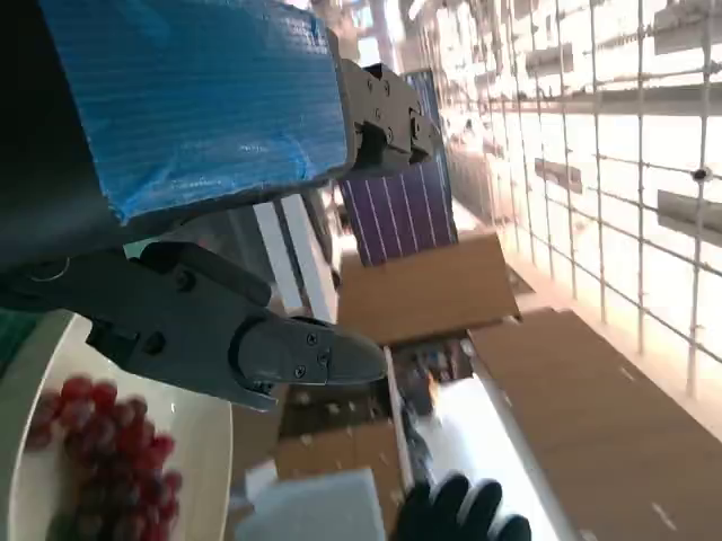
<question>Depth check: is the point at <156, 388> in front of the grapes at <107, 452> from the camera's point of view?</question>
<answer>No</answer>
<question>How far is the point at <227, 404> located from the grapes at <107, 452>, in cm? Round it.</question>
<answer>About 16 centimeters</answer>
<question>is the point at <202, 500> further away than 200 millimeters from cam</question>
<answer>Yes</answer>
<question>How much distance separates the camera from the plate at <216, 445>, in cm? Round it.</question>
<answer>About 42 centimeters</answer>
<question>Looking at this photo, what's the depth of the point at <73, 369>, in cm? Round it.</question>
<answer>About 31 centimeters</answer>
